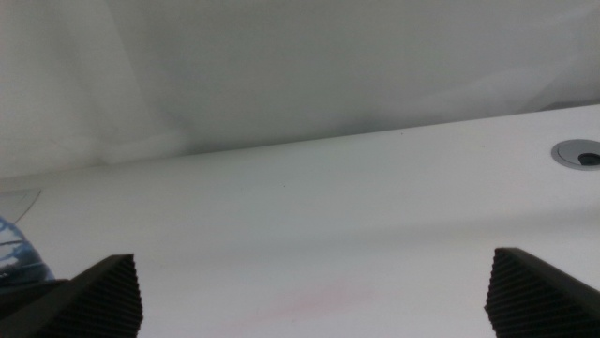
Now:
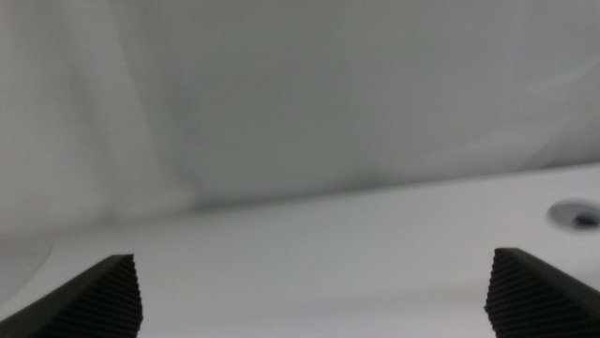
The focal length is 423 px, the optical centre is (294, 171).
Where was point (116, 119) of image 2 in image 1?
[98, 55]
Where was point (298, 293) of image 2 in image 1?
[291, 234]
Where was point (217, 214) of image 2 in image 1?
[209, 157]
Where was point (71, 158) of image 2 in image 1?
[54, 98]
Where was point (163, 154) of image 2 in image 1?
[150, 94]
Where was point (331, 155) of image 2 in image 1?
[327, 95]
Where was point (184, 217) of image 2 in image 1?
[174, 160]
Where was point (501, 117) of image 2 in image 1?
[507, 53]
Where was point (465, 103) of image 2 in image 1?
[470, 37]
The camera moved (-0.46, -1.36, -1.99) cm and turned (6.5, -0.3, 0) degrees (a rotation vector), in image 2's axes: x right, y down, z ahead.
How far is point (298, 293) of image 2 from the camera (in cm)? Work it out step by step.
Match in image 1: (291, 234)
Lens distortion: small
With the camera's turn undone = (291, 234) rotated by (-6.5, 0.3, 0) degrees = (293, 284)
Disparity in y = 284 − 293 = -9 px, too small to triangulate
Estimated depth ≈ 41.7 cm
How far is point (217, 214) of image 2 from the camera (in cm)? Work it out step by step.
Match in image 1: (209, 157)
Lens distortion: small
With the camera's turn undone = (209, 157) rotated by (-6.5, 0.3, 0) degrees = (211, 205)
Disparity in y = 205 − 214 = -9 px, too small to triangulate
Estimated depth ≈ 59.0 cm
